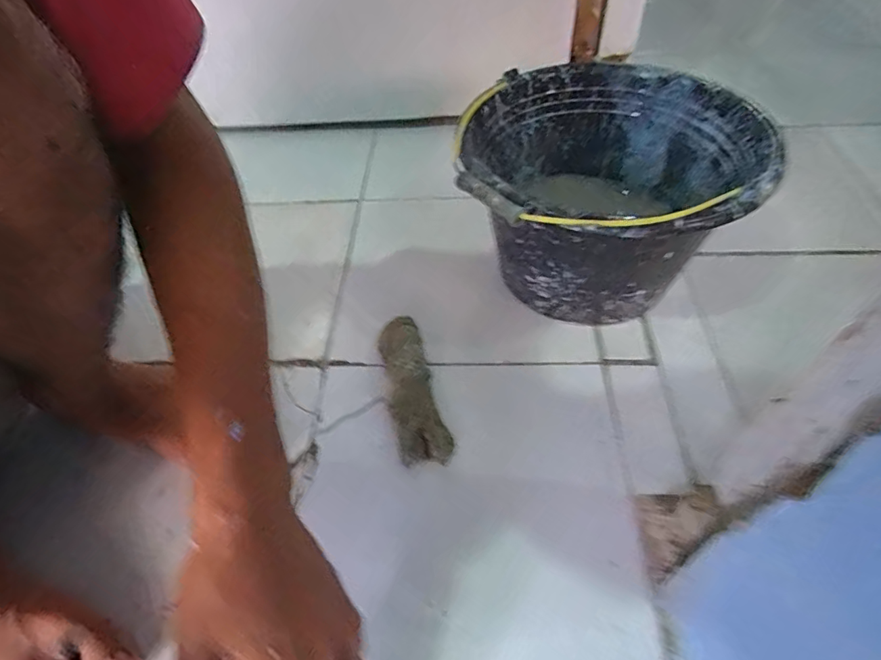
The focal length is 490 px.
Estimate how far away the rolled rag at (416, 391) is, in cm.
49.4
